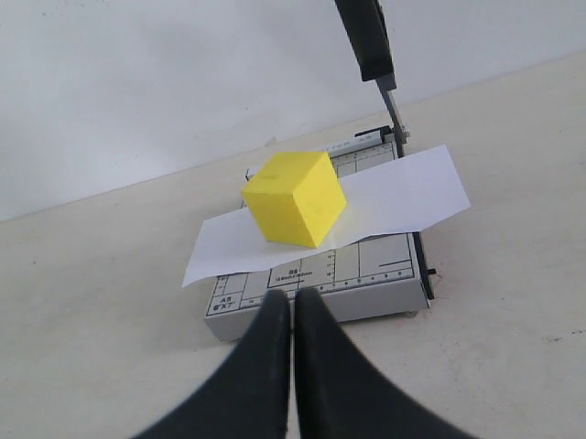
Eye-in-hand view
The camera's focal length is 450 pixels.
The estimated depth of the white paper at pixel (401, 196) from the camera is 0.396 meters.
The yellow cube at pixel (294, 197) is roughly 0.081 meters across.
